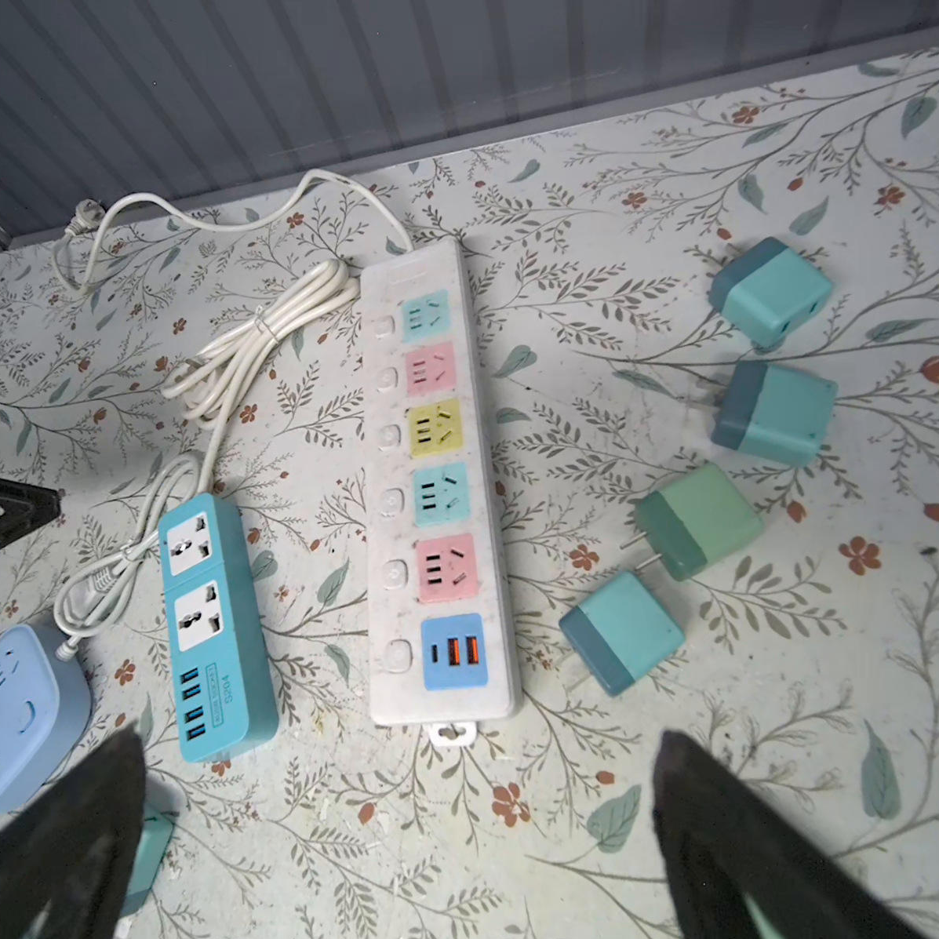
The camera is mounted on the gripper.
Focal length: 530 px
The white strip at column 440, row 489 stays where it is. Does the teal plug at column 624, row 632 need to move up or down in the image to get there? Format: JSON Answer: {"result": "up"}
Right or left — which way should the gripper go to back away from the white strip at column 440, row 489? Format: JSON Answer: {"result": "left"}
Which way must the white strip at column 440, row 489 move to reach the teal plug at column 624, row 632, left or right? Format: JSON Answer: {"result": "right"}
